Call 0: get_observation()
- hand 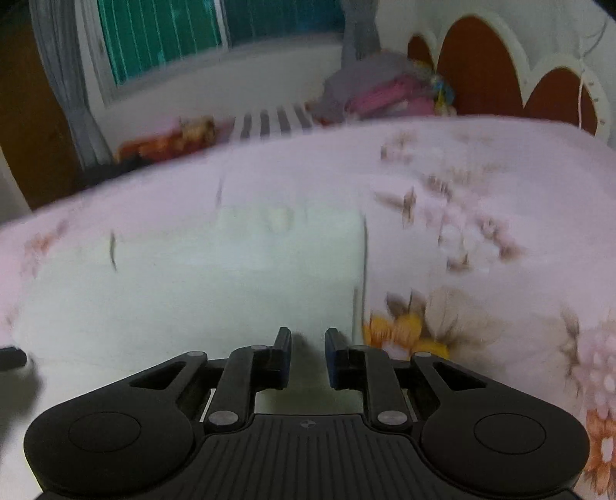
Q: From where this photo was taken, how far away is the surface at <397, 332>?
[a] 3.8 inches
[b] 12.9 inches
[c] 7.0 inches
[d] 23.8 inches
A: c
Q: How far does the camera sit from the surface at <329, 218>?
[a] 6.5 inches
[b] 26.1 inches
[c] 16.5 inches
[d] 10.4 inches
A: d
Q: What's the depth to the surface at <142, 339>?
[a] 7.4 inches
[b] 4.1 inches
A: a
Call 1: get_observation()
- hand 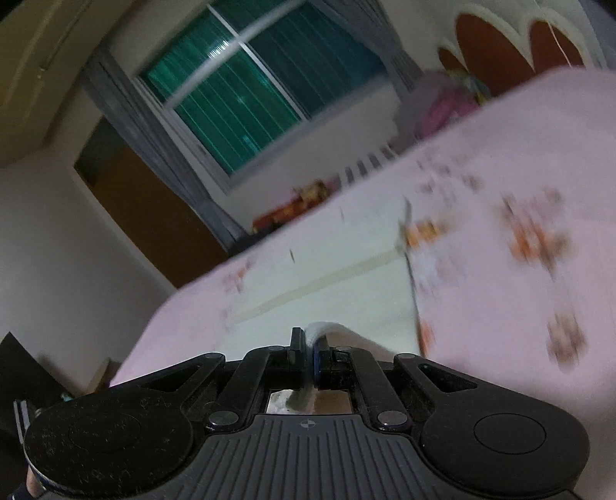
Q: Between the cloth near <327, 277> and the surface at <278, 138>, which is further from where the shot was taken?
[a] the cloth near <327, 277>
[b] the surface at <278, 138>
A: b
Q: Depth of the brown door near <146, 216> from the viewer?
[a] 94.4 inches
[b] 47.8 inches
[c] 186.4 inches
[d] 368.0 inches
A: a
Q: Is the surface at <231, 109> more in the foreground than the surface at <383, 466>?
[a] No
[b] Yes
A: a
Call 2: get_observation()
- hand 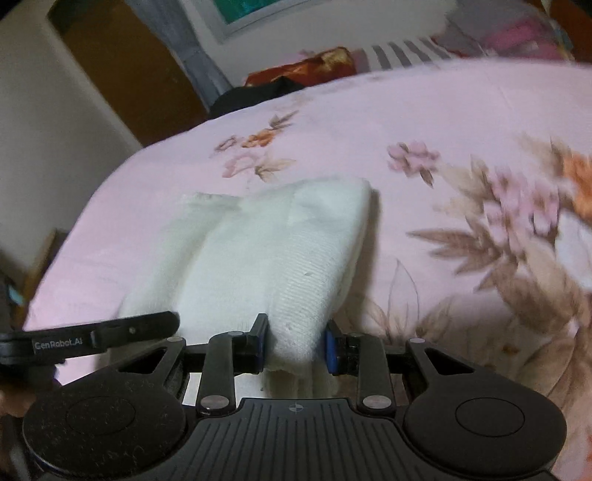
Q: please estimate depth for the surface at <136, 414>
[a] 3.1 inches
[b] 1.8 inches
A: b
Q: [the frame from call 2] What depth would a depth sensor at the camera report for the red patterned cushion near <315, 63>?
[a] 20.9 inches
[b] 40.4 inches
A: b
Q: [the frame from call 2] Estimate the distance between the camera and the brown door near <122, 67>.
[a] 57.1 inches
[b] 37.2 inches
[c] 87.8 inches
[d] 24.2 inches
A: a
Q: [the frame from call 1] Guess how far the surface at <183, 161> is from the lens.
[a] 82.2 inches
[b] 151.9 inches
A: a
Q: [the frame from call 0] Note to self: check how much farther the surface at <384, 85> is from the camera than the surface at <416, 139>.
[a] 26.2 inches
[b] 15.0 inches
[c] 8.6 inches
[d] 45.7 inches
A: a
